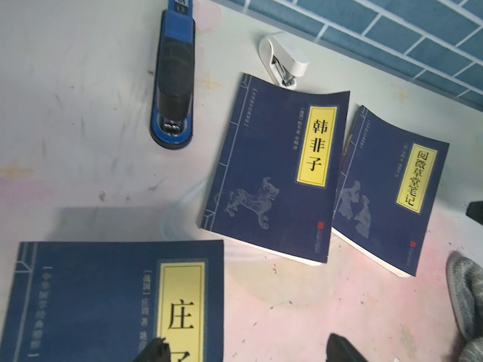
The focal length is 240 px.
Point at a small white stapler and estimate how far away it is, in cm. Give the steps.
Location: (283, 61)
Opposite edges: (265, 36), (296, 78)
Span in the image = sqrt((296 - 265)^2 + (78 - 36)^2) = 52 px
Physical span ≈ 6.2 cm
Distance from the camera = focal length * physical span / span in the image = 240 * 6.2 / 52 = 28.6 cm
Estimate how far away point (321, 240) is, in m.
0.241
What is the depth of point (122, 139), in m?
0.225
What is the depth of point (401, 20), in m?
0.349
